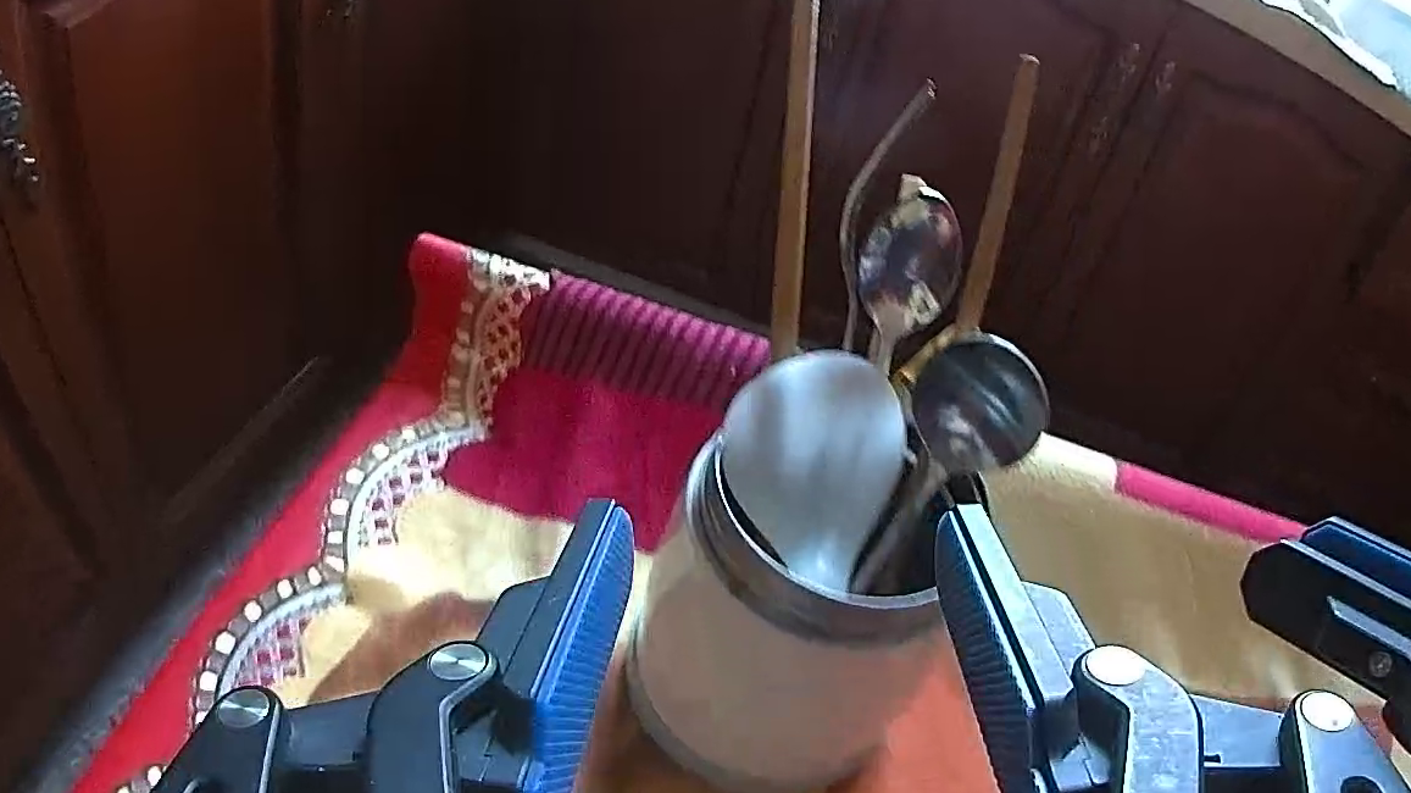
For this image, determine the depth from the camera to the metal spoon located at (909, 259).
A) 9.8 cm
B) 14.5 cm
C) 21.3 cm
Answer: C)
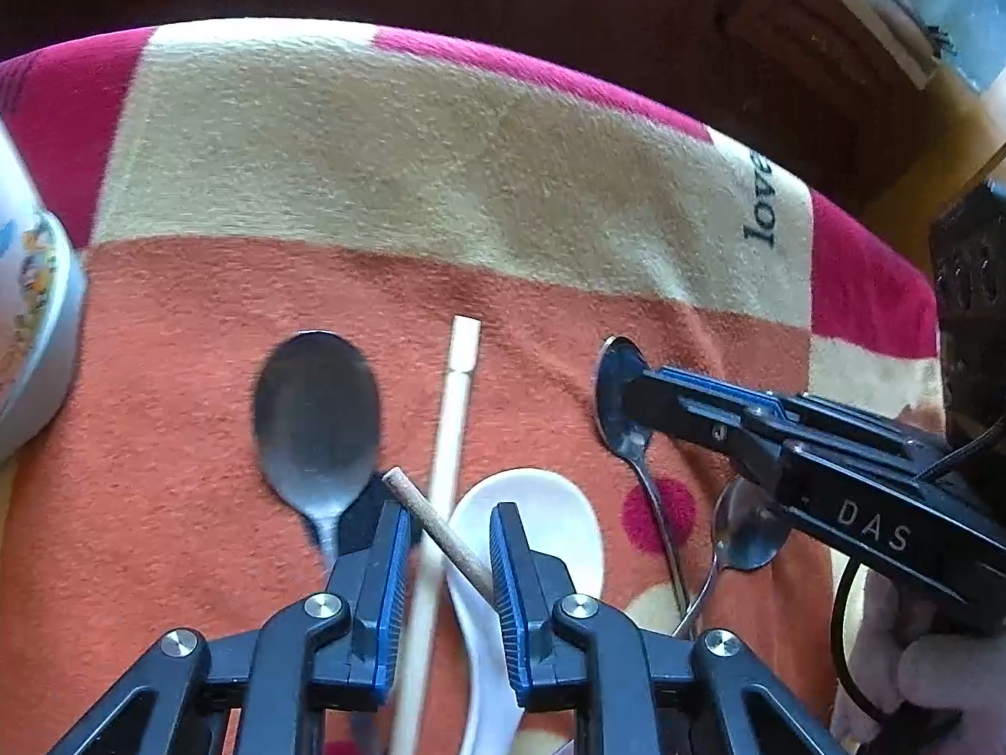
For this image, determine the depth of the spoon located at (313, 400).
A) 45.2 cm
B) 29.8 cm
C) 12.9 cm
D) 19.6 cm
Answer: C)
